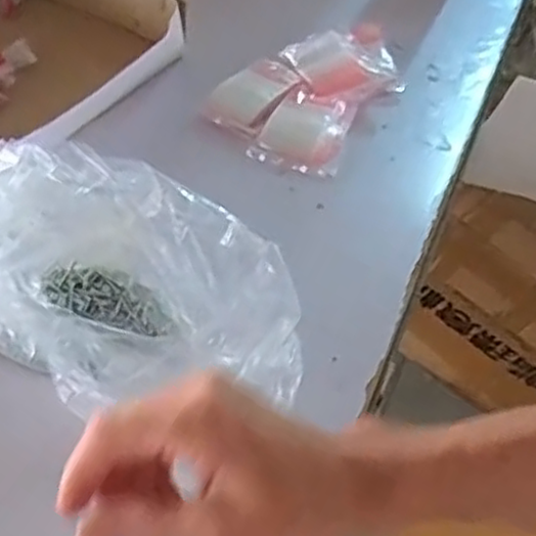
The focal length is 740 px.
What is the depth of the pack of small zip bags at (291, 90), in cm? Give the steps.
Opposite edges: (205, 115), (381, 31)
True span ≈ 18.1 cm
Apparent span = √((381 − 205)² + (115 − 31)²) = 195 px
Depth = focal length × true span / apparent span = 740 × 18.1 / 195 = 68.7 cm
